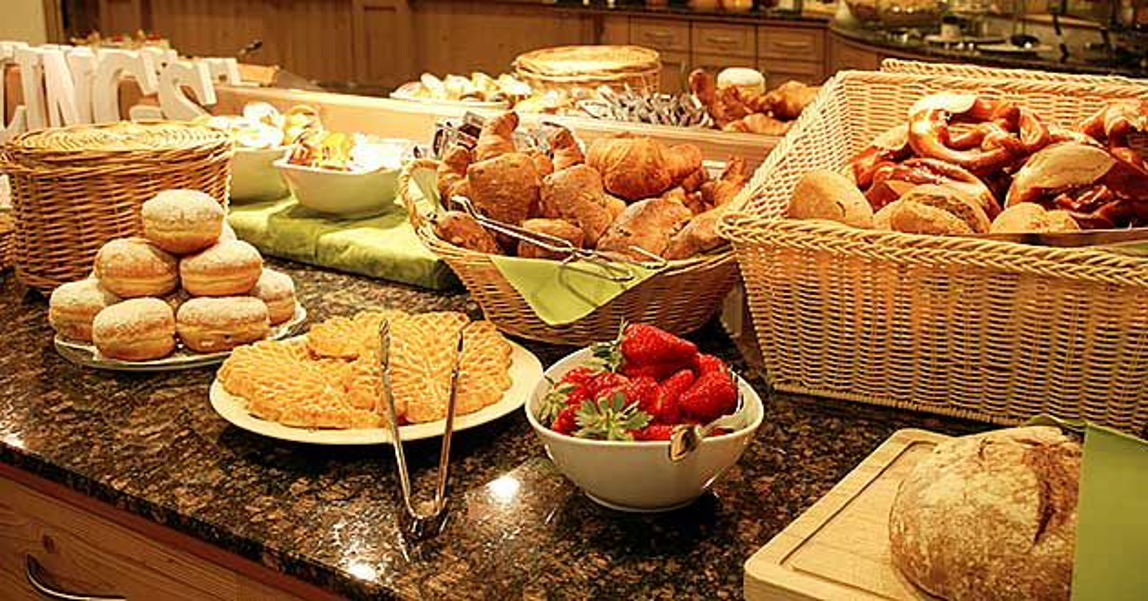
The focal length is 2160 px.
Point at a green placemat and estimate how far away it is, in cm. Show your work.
Pixel: (341, 243)
Opposite edges: (228, 215), (456, 277)
Size in the image = √((456 - 228)² + (277 - 215)²) = 236 px
Physical size ≈ 27.7 cm
Distance from the camera = focal length × physical size / size in the image = 2160 × 27.7 / 236 = 253.5 cm
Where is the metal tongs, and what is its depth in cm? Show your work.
Pixel: (436, 505)
Opposite edges: (389, 321), (425, 538)
Size in the image = √((425 - 389)² + (538 - 321)²) = 220 px
Physical size ≈ 18.2 cm
Distance from the camera = focal length × physical size / size in the image = 2160 × 18.2 / 220 = 178.7 cm
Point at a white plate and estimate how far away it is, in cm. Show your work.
Pixel: (492, 412)
Opposite edges: (226, 419), (533, 390)
Size in the image = √((533 - 226)² + (419 - 390)²) = 308 px
Physical size ≈ 28.4 cm
Distance from the camera = focal length × physical size / size in the image = 2160 × 28.4 / 308 = 199.2 cm
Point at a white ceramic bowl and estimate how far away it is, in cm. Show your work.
Pixel: (640, 458)
Opposite edges: (543, 443), (735, 463)
Size in the image = √((735 - 543)² + (463 - 443)²) = 193 px
Physical size ≈ 15.6 cm
Distance from the camera = focal length × physical size / size in the image = 2160 × 15.6 / 193 = 174.6 cm
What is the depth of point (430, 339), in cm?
206.3
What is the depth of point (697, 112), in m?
2.68
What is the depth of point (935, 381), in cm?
199.5
